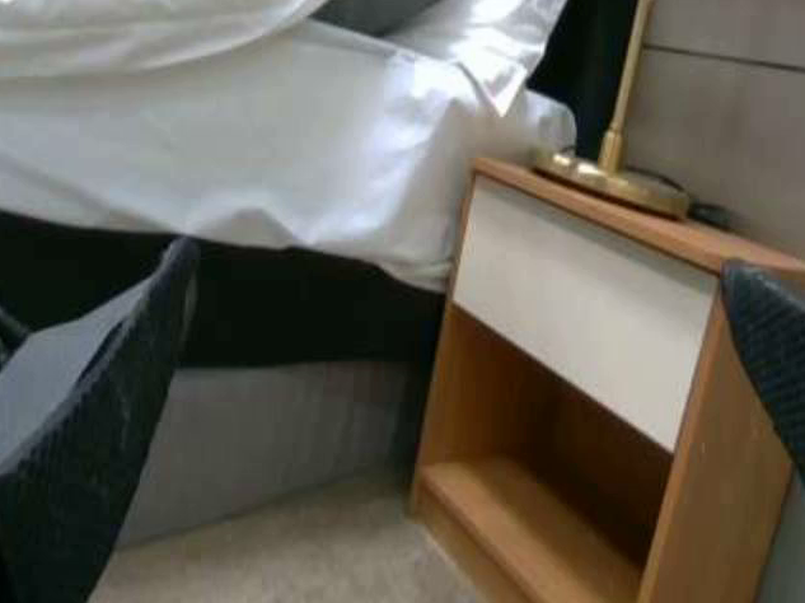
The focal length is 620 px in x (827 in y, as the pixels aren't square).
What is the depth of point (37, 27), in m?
0.527
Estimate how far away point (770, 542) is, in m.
0.794
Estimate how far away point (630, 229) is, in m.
0.634
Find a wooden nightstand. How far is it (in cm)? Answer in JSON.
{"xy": [603, 472], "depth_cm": 97.9}
